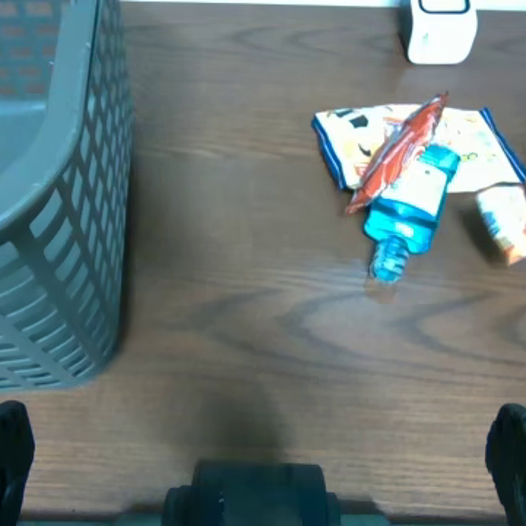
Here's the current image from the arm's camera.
I want to know how far the bottle seen at (403, 218) is from the camera.

47.4 cm

Tell me whether the bottle seen at (403, 218) sits left of the fingers. Reply YES or NO.

NO

